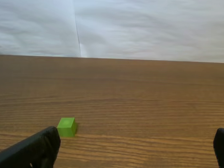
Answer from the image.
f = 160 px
Query: In order to align with the green cube @ (67, 127), should the arm translate left or right?
Result: left
Query: How deep is the green cube @ (67, 127) relative to the fingertips, in the gripper's pointing direction? (Unit: centimetres) No need to be exact.
Result: roughly 15 cm
